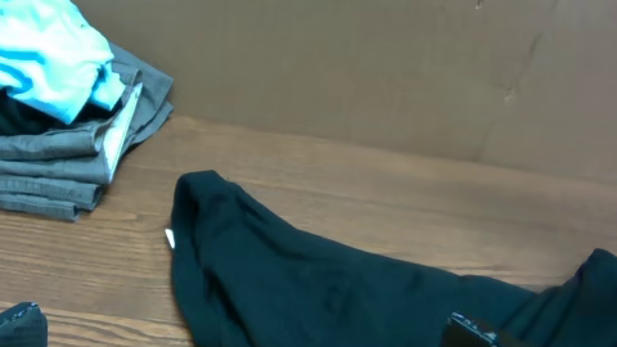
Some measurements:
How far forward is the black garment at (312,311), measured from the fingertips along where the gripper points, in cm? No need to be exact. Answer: 16cm
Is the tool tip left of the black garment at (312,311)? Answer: Yes
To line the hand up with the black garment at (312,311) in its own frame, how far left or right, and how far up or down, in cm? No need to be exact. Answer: 5cm right / 15cm down
